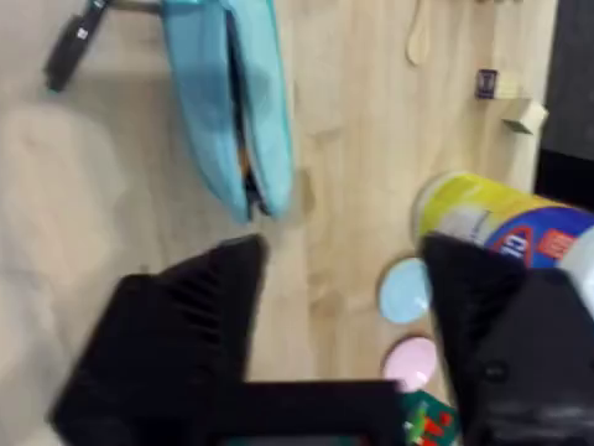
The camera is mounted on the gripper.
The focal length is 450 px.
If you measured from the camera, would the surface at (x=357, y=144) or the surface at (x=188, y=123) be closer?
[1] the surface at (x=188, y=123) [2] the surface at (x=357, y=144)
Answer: 1
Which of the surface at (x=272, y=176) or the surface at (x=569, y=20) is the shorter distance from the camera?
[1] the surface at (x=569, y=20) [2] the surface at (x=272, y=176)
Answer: 2
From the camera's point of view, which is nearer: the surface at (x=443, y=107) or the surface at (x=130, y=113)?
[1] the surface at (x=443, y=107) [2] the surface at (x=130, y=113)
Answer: 2
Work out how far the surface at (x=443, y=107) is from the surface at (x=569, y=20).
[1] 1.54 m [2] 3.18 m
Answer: 1
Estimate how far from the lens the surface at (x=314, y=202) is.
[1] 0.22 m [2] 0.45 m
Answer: 2
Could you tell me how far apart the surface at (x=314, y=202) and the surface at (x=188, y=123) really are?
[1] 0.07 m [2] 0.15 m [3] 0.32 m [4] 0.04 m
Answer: 2
